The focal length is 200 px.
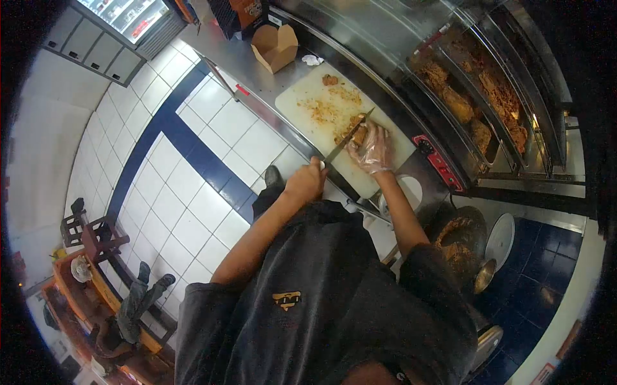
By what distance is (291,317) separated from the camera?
20.7 centimetres

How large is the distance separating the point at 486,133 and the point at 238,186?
4.602 ft

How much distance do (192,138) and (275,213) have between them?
51.82 inches

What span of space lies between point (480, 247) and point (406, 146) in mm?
535

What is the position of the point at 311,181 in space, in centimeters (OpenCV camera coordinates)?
(0.5, -2.2, 44.0)

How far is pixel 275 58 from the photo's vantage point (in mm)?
522

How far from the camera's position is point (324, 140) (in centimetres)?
53.4

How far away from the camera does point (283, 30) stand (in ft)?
1.492

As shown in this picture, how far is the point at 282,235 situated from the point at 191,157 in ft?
4.229

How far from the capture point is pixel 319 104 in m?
0.526

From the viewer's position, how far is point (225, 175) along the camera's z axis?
1.333 m

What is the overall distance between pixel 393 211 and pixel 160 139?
1.694 metres

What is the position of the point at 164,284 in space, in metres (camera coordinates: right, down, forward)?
(-1.360, 0.874, 1.324)

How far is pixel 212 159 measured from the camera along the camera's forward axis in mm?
1323

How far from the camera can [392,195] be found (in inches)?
18.52

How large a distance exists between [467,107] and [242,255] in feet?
1.953

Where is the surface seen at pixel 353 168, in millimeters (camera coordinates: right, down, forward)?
(124, -64, 543)

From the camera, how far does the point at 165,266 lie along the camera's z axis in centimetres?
134.8
